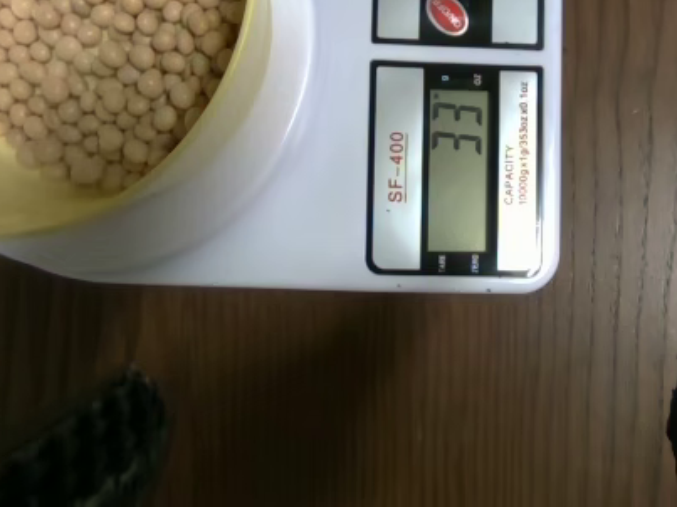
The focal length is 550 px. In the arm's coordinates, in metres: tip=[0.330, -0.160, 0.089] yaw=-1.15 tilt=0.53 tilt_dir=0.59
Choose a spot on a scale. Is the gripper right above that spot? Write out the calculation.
Scale: pixel (390, 156)
Going straight down, the gripper lands at: (443, 320)
Error right in the image ~ -0.016 m
Error up in the image ~ 0.054 m
Image right, in the arm's axes = (cos(yaw), sin(yaw)) = (cos(-1.15), sin(-1.15)) = (0.408, -0.913)
Image up, in the arm's axes = (-sin(yaw), cos(yaw)) = (0.913, 0.408)
Move = error right * image right + error up * image up = -0.016 * (0.408, -0.913) + 0.054 * (0.913, 0.408) = (0.043, 0.037) m
Goal = tip + move = (0.330, -0.160) + (0.043, 0.037) = (0.373, -0.123) m
Length of the move = sqrt(0.043**2 + 0.037**2) = 0.057 m
Lined up (within 0.02 m)? 0.057 >= 0.02, so no
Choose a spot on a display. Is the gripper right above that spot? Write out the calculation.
Display: pixel (457, 197)
Going straight down, the gripper lands at: (443, 320)
Error right in the image ~ 0.005 m
Error up in the image ~ 0.041 m
Image right, in the arm's axes = (cos(yaw), sin(yaw)) = (cos(-1.15), sin(-1.15)) = (0.408, -0.913)
Image up, in the arm's axes = (-sin(yaw), cos(yaw)) = (0.913, 0.408)
Move = error right * image right + error up * image up = 0.005 * (0.408, -0.913) + 0.041 * (0.913, 0.408) = (0.039, 0.012) m
Goal = tip + move = (0.330, -0.160) + (0.039, 0.012) = (0.369, -0.148) m
Length of the move = sqrt(0.039**2 + 0.012**2) = 0.041 m
Lined up (within 0.02 m)? 0.041 >= 0.02, so no
